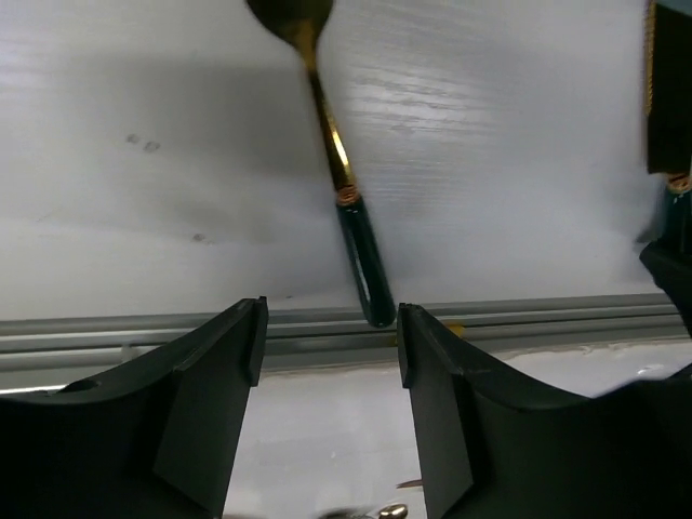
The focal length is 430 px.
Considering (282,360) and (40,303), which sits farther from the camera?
(282,360)

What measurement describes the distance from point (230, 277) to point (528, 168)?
12.6 cm

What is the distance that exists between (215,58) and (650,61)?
139 millimetres

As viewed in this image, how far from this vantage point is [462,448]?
0.074 metres

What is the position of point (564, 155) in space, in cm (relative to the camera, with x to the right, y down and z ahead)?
(8.5, -4.2, 16.3)

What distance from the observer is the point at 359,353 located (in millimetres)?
241

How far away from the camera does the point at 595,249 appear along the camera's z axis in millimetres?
213

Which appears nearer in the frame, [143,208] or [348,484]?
[143,208]

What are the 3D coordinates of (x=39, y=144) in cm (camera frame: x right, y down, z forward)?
(-8.7, -3.4, 11.9)

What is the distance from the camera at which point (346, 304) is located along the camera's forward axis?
0.669 ft

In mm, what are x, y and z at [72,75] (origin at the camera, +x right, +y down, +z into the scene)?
(-70, -48, 108)

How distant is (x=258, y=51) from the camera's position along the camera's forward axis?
11.3 cm

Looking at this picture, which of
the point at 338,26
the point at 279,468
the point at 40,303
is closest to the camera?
the point at 338,26

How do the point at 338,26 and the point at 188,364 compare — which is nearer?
the point at 188,364

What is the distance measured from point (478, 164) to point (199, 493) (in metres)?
0.136

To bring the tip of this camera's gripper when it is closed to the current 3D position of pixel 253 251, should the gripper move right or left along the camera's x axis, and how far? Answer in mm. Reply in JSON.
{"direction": "left", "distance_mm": 30}

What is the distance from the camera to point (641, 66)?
14.1cm

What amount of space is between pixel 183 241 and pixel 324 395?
0.450 feet

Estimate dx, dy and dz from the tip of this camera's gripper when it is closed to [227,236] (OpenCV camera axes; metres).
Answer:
(-0.038, -0.027, 0.008)

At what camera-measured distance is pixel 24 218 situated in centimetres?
13.5

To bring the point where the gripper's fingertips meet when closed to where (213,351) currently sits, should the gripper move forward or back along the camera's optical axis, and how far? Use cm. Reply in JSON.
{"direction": "back", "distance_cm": 4.8}

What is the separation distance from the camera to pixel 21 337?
0.574 ft

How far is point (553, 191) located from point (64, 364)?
0.759ft

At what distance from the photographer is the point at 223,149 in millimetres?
132

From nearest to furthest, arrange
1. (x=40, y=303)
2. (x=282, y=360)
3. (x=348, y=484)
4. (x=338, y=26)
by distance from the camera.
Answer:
1. (x=338, y=26)
2. (x=40, y=303)
3. (x=282, y=360)
4. (x=348, y=484)

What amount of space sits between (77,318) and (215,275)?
0.199 ft

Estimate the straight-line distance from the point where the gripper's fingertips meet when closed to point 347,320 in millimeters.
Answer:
68
